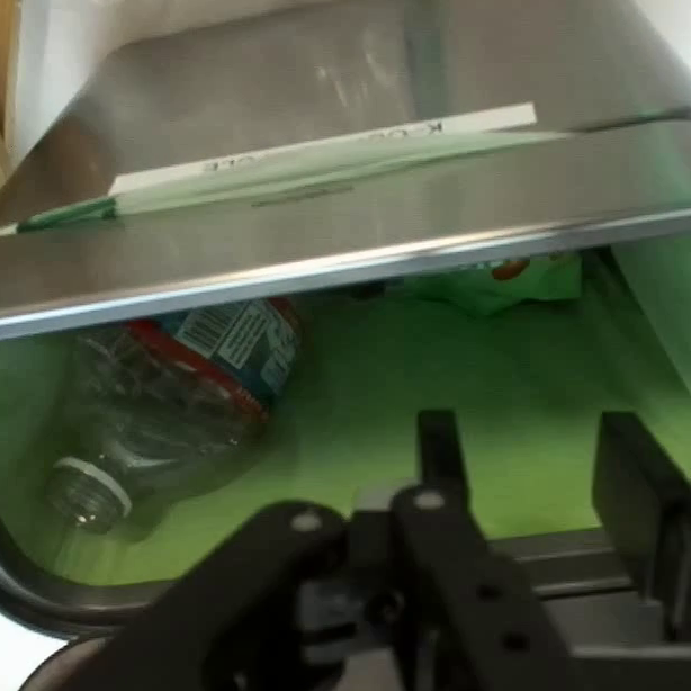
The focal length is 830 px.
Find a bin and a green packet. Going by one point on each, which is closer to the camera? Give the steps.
Bin: at (437, 204), depth ≈ 18.9 cm
Green packet: at (509, 285), depth ≈ 33.0 cm
Depths: 18.9 < 33.0
Answer: bin
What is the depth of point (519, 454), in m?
0.273
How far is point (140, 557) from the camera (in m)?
0.256
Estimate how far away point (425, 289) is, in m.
0.352
